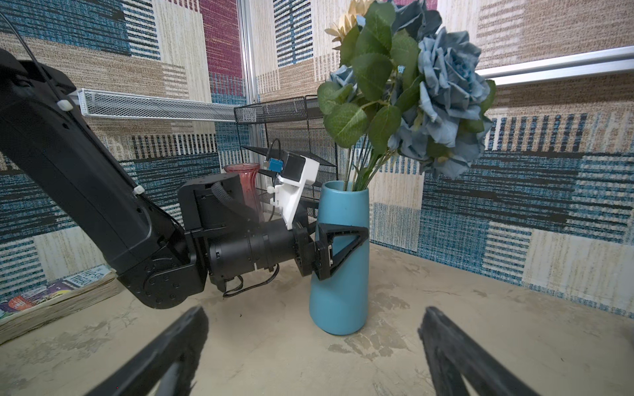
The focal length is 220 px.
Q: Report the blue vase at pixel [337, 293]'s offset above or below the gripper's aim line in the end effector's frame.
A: Down by 7 inches.
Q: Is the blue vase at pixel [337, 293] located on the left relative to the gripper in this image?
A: no
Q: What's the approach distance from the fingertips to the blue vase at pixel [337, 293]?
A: Roughly 7 inches.
